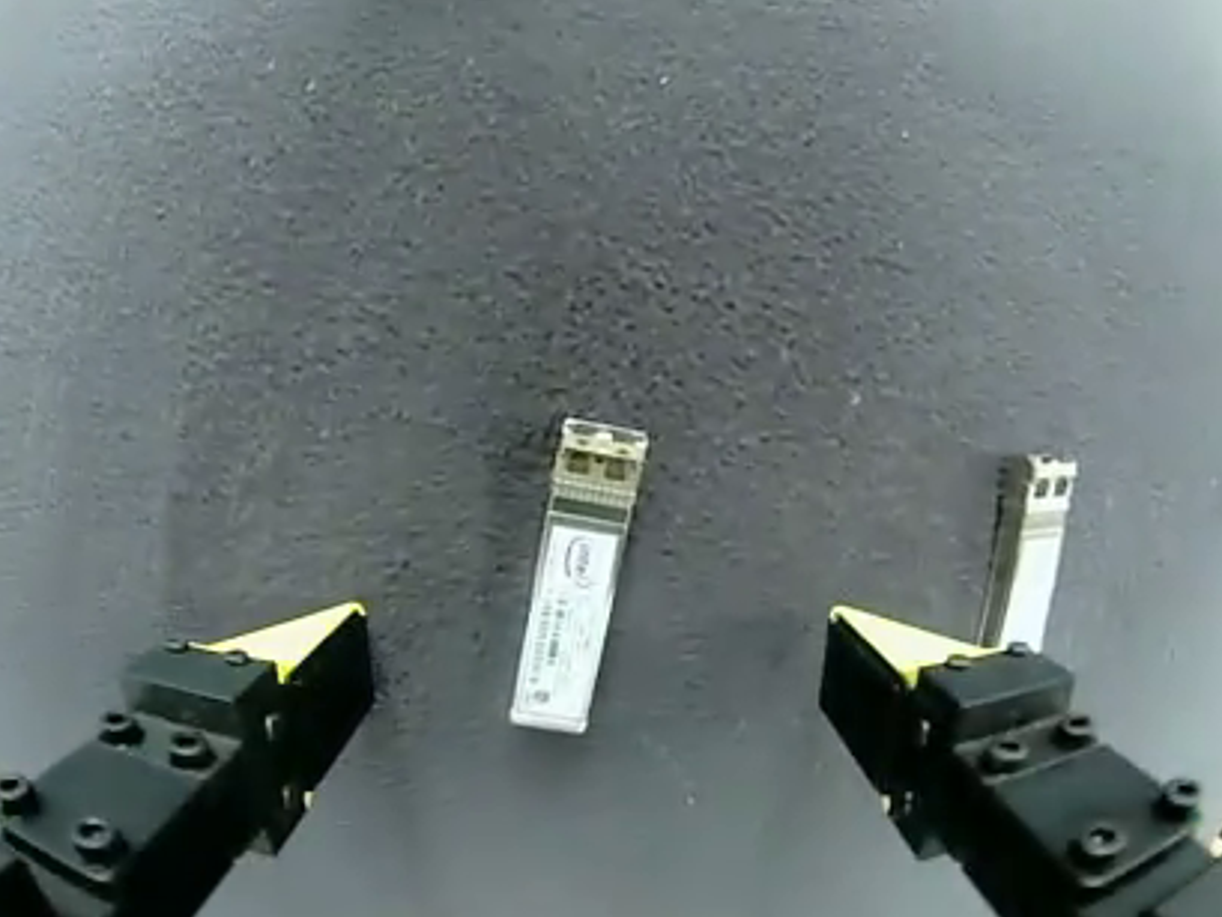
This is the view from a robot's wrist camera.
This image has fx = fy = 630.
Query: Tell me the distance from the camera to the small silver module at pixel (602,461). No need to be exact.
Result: The depth of the small silver module at pixel (602,461) is 0.10 m.
